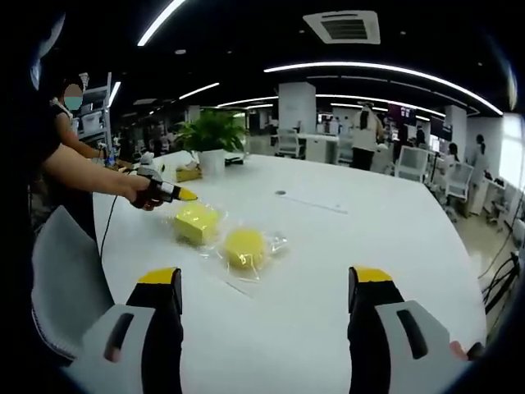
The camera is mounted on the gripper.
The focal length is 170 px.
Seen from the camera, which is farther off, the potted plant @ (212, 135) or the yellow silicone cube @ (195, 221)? The potted plant.
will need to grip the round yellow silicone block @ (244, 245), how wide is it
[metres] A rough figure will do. ~0.08 m.
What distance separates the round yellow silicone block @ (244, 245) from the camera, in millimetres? ~309 mm.
